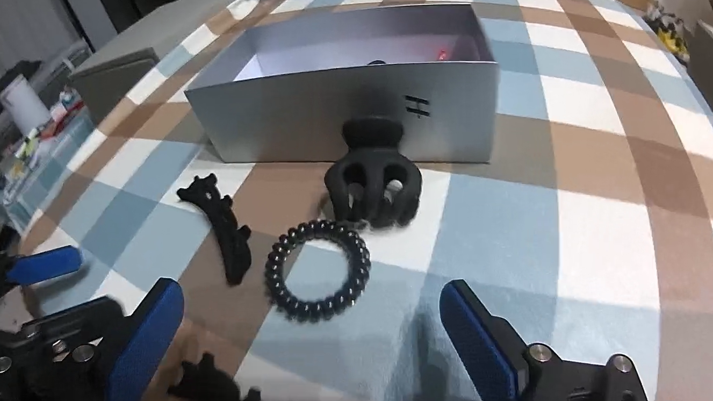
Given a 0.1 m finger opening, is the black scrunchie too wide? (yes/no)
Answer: No
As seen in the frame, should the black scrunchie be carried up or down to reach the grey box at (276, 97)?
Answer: Up
